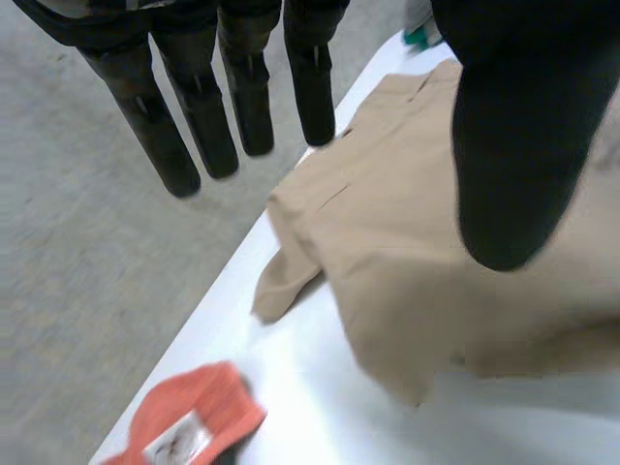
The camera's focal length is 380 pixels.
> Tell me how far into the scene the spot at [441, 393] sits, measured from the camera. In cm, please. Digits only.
23.1
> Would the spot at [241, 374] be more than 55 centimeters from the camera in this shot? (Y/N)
N.
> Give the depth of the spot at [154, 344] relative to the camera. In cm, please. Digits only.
67.1
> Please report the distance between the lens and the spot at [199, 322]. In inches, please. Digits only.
25.4
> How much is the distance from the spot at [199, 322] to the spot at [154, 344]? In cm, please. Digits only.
10.2
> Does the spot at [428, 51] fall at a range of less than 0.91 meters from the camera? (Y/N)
Y.
